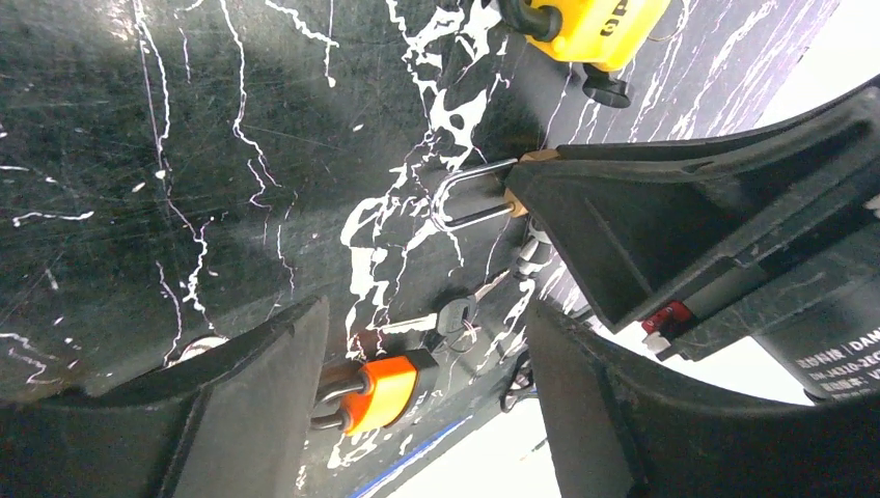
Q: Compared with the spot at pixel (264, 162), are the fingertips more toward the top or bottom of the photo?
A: bottom
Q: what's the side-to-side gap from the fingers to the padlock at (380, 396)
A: left 0.023 metres
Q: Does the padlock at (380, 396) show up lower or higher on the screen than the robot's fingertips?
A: lower
